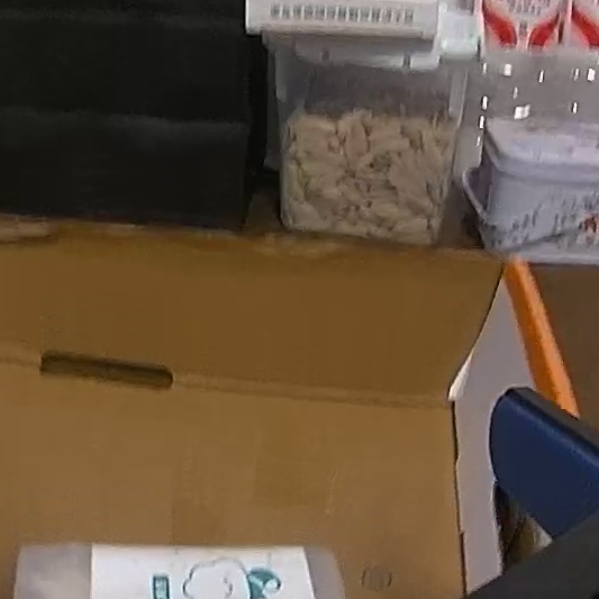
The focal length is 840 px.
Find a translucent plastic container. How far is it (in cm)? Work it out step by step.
Position in the image: (372, 117)
Endpoints: (281, 133), (459, 126)
Apparent size = √((459 − 281)² + (133 − 126)²) = 178 px
Real size ≈ 10.0 cm
Depth = focal length × real size ÷ apparent size = 840 × 10.0 ÷ 178 = 47.2 cm
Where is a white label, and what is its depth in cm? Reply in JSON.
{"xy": [135, 583], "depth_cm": 19.3}
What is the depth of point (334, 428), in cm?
32.0
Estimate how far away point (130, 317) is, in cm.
34.3
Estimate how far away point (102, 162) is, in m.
0.503
